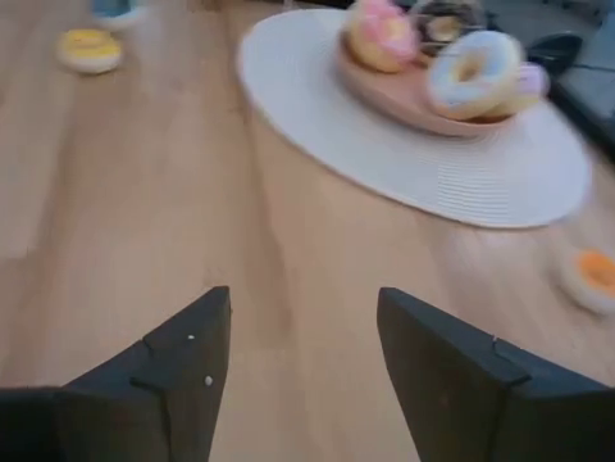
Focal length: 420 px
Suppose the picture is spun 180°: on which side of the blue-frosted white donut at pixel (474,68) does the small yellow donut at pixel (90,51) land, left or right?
right

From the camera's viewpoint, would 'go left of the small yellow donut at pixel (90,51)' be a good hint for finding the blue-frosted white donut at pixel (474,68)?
no

